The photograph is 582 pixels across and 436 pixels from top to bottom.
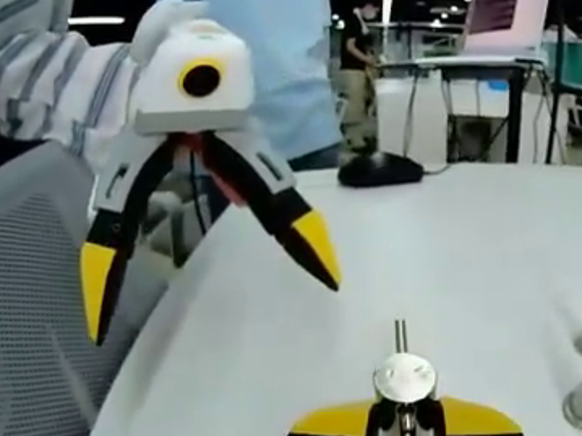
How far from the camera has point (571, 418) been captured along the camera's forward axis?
0.099 meters

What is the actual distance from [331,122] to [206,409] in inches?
26.97

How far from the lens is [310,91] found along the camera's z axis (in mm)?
705

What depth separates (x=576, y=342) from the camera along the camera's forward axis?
14.0 cm

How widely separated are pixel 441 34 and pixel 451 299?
528.6 centimetres

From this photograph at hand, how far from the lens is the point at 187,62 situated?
16.2cm

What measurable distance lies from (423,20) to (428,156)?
12.886ft

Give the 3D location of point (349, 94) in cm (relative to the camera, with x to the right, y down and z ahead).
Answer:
(53.4, -126.6, 333.6)

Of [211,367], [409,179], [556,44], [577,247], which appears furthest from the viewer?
[556,44]

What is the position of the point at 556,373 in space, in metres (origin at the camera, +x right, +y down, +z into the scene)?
(0.136, 0.084, 0.128)

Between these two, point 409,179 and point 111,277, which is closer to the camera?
point 111,277

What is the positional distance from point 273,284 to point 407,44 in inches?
197.26

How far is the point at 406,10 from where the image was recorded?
14.481 feet

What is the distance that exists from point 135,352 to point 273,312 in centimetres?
10.7

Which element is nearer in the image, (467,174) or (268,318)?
(268,318)

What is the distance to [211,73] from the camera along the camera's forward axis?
168 millimetres

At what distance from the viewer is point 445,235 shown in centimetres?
28.5

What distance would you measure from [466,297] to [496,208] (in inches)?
6.51

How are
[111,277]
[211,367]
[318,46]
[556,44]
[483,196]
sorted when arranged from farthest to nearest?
[556,44], [318,46], [483,196], [211,367], [111,277]

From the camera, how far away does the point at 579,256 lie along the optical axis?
0.213 metres

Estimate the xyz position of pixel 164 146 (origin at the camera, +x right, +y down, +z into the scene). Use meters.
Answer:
(-0.081, -0.044, 0.201)

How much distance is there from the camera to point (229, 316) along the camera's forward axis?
0.768 feet

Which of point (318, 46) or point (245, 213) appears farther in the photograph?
point (318, 46)
